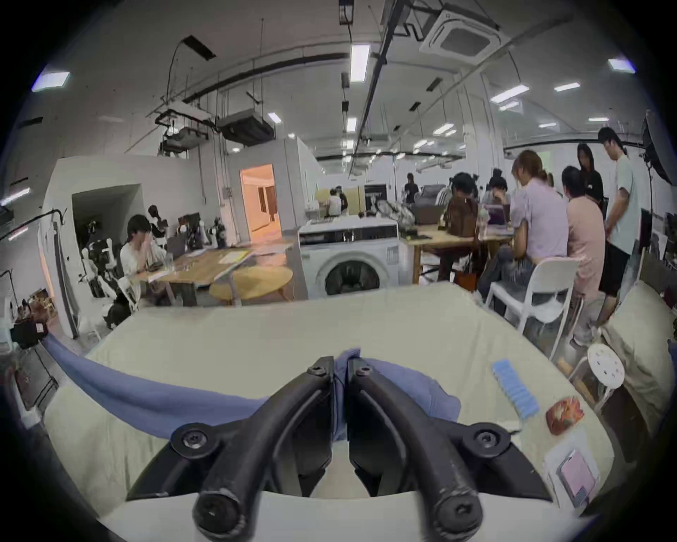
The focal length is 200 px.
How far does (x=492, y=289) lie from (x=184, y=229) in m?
3.44

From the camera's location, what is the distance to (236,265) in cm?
109.1

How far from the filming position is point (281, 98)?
5.26 metres

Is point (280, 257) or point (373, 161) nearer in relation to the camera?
point (280, 257)

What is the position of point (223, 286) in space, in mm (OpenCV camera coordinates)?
(-1003, 133, 1562)

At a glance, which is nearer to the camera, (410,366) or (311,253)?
(410,366)

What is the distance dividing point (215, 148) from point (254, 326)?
6.17m

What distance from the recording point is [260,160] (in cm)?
509.3

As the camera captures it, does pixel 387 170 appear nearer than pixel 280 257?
No

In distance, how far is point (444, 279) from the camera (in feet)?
5.75

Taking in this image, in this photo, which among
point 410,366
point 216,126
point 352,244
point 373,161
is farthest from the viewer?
point 373,161

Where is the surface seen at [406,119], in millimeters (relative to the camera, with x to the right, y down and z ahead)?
(2797, -6229, 6387)

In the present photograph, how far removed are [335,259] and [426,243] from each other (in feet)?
1.76

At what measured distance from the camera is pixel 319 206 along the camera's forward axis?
241.66 inches

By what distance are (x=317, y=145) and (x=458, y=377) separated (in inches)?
320.24

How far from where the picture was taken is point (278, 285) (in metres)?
1.54

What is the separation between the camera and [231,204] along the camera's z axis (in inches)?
212.66

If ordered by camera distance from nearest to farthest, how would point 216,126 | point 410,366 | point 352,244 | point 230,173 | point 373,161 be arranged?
point 410,366
point 352,244
point 216,126
point 230,173
point 373,161

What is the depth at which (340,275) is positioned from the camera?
124.0 cm

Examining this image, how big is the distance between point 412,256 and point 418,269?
0.281ft

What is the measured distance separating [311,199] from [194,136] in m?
4.15

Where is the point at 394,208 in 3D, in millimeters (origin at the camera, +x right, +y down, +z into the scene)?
(392, -444, 1328)

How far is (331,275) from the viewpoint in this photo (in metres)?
1.23
